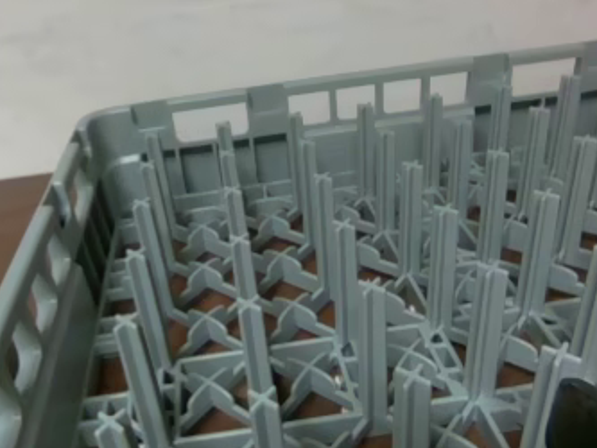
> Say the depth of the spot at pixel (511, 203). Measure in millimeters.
Roughly 463 mm
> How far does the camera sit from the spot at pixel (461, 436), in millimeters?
Roughly 283 mm
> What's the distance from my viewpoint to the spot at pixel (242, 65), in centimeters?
Roughly 57.2 cm
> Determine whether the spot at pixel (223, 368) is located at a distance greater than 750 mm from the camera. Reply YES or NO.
NO
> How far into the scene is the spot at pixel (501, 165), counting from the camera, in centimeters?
Roughly 36.6 cm
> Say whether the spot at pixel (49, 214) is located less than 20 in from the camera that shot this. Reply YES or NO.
YES
